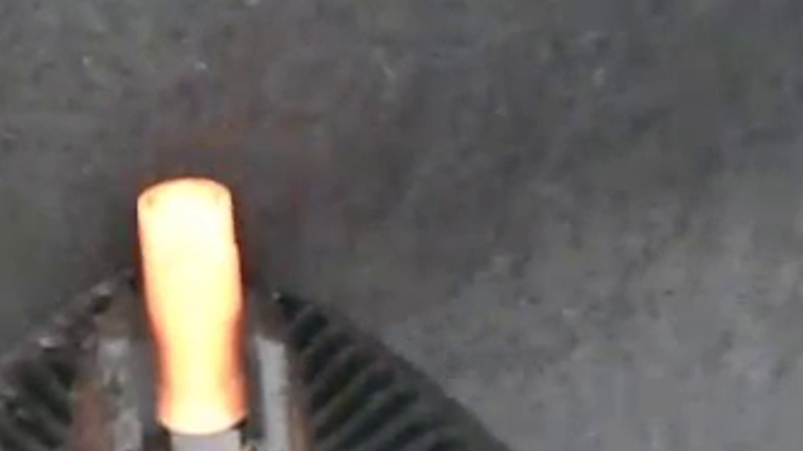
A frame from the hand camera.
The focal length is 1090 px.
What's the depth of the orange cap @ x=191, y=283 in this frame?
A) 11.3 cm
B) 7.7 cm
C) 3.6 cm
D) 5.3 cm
A)
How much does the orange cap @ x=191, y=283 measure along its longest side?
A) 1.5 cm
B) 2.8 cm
B)
